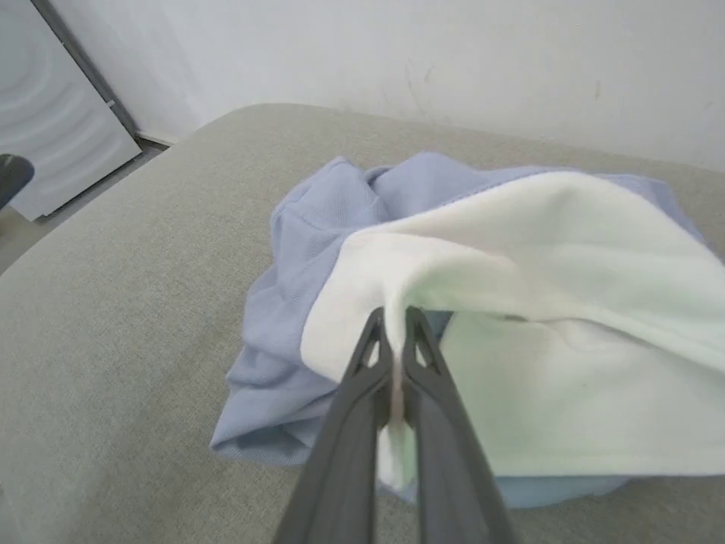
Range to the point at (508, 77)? 45.6 cm
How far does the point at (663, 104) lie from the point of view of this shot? 36.0 cm
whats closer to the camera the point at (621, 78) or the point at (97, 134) the point at (621, 78)
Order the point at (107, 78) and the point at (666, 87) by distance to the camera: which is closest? the point at (666, 87)
